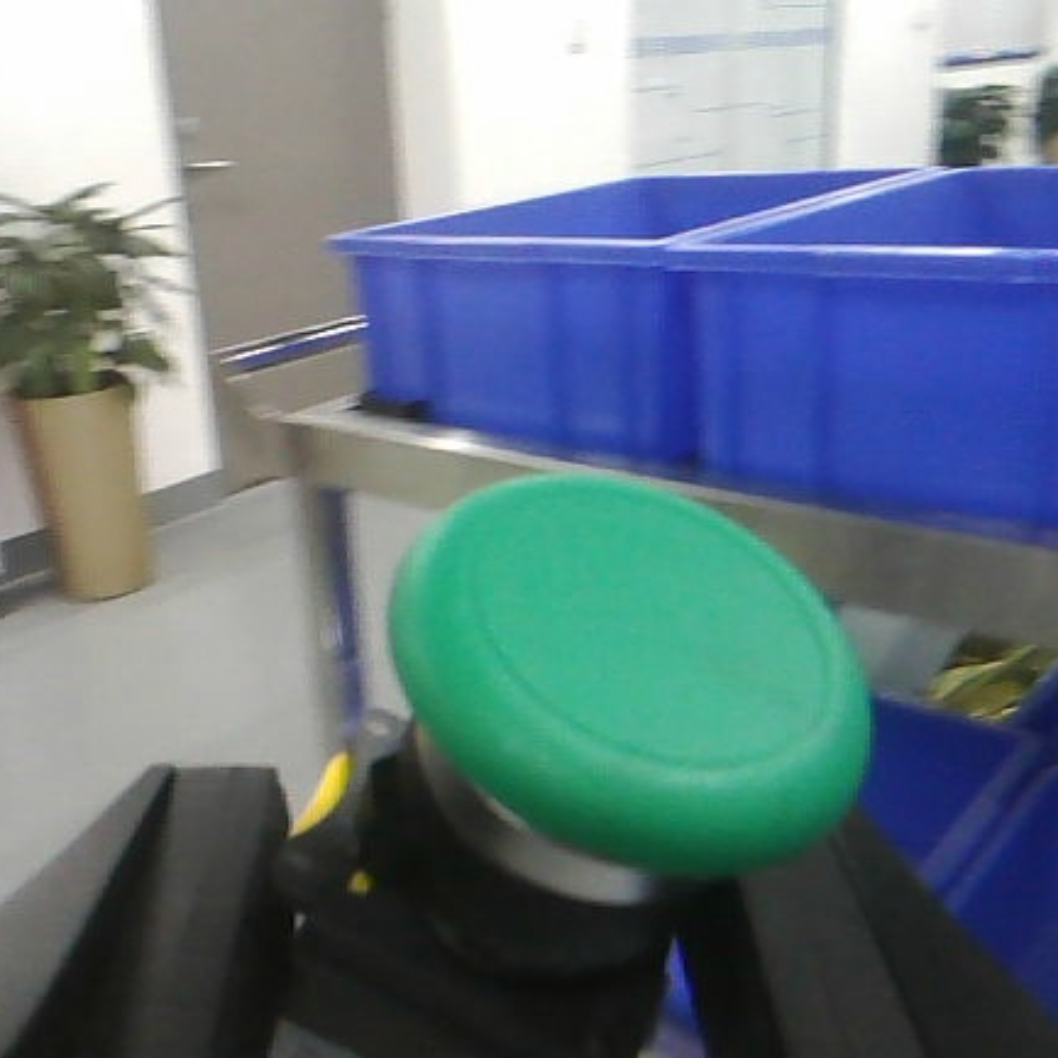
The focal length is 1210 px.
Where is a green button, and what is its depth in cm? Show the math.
Location: (614, 658)
Opposite edges: (433, 528), (835, 822)
Span in the image = √((835 - 433)² + (822 - 528)²) = 498 px
Real span ≈ 4.0 cm
Depth = focal length × real span / span in the image = 1210 × 4.0 / 498 = 9.7 cm
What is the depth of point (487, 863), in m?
0.098
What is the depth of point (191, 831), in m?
0.105
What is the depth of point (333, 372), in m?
1.180
